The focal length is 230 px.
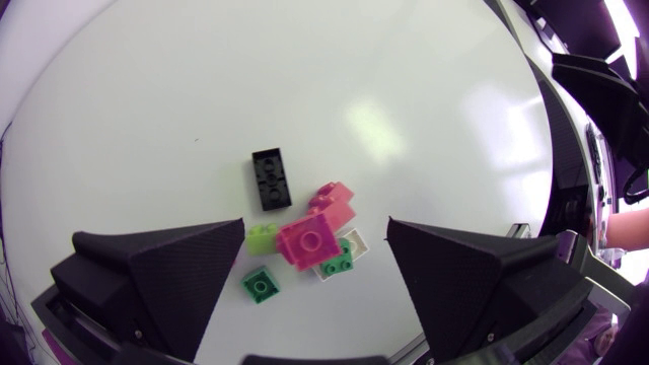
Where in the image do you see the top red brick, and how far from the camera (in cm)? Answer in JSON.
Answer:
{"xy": [308, 241], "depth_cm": 15.0}

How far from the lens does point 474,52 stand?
0.370 metres

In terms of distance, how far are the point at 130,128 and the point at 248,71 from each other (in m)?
0.188

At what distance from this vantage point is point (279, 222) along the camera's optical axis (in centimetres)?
25.3

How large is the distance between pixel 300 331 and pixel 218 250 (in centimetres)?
22.4

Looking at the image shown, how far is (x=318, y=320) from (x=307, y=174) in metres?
0.183

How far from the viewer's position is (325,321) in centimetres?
23.7

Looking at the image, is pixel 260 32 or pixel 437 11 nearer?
pixel 260 32

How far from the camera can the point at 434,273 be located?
68 mm

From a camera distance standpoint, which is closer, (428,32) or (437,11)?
(428,32)

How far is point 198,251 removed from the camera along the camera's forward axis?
6.9cm

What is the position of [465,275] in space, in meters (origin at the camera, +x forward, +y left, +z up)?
(0.051, -0.045, -0.032)

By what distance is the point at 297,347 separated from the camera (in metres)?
0.225

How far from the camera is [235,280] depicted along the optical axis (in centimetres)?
23.2

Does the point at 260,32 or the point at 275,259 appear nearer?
the point at 275,259

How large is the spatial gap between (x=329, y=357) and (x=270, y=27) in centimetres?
47.6

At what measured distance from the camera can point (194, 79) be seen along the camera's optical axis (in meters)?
0.269

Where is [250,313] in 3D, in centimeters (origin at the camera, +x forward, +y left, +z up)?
(22.7, 7.5, -17.7)
